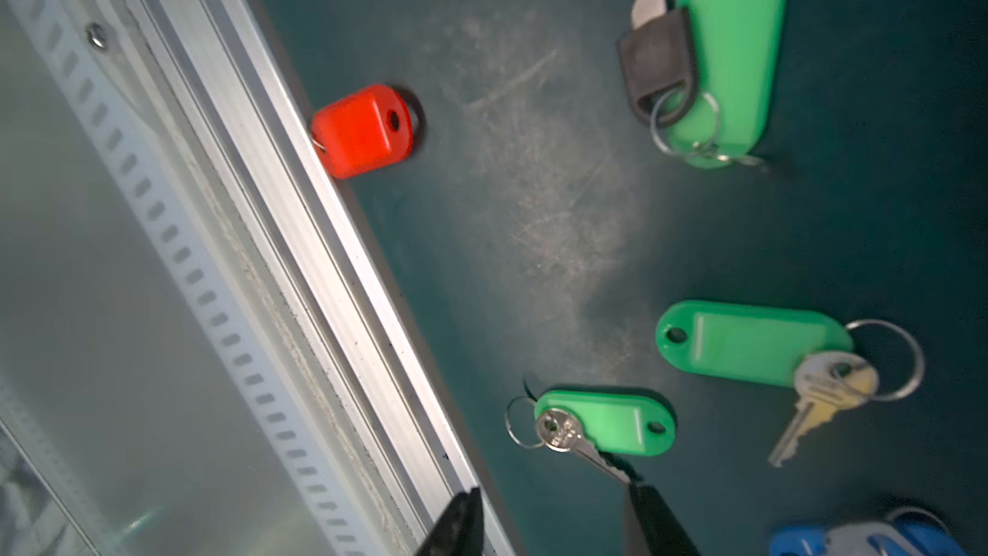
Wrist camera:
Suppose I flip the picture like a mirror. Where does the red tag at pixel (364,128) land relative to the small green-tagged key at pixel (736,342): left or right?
right
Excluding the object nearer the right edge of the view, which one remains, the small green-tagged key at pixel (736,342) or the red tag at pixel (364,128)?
the red tag
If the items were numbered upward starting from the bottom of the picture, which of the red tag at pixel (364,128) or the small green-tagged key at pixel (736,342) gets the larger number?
the red tag
